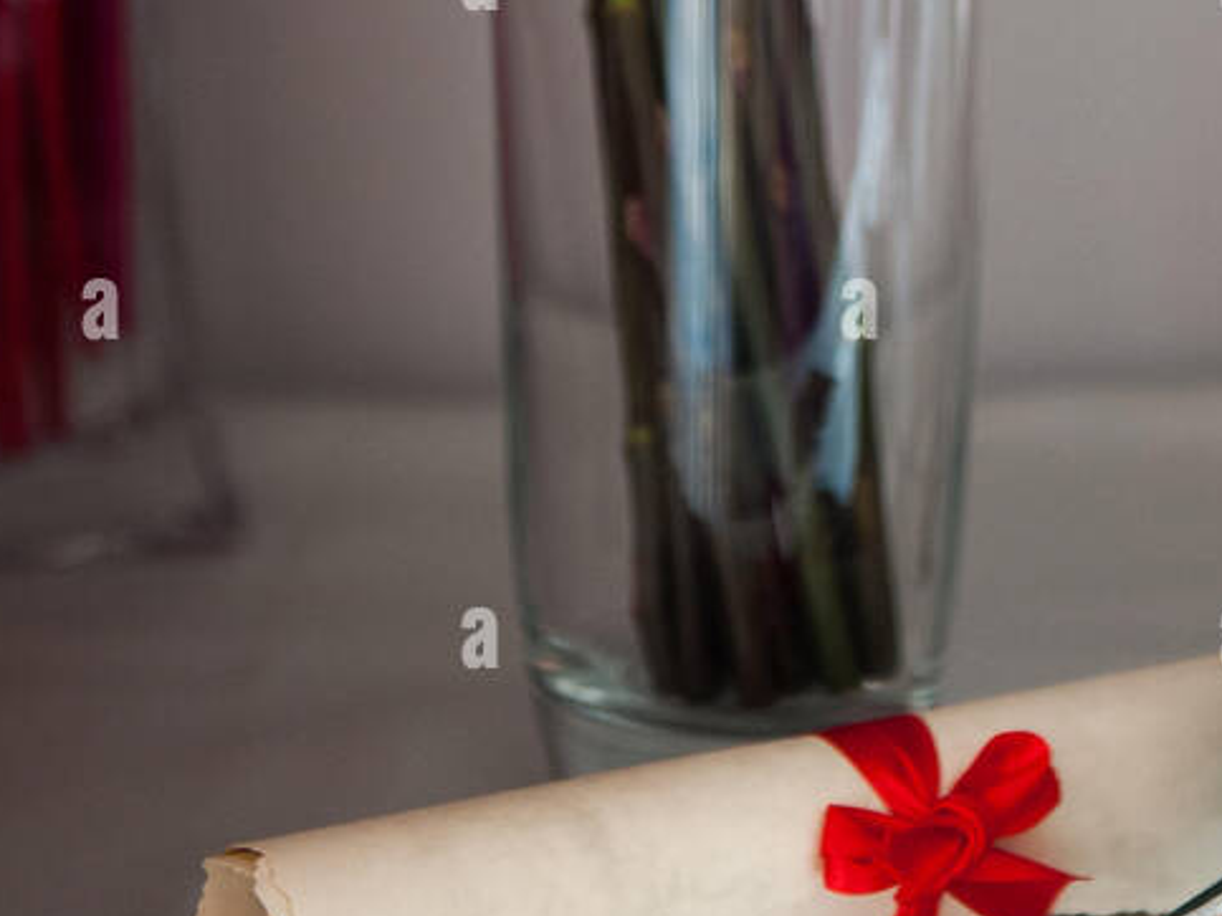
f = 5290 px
Q1. what is distance of the glass vase seen at x=732, y=97 to the camera
Give it in millimeters.
A1. Around 849 millimetres.

Q2. what is distance of the red ribbon bow to the camera
Give it in millimeters.
A2. Around 799 millimetres.

Q3. what is distance of pixel x=1137, y=269 to the camera
Give it in millimeters.
A3. Around 1104 millimetres.

Q4. what is distance of pixel x=1081, y=221 to the camera
Give it in millimeters.
A4. Around 1103 millimetres.

Q5. what is distance of pixel x=46, y=588 to the camera
Give it in millimeters.
A5. Around 985 millimetres.

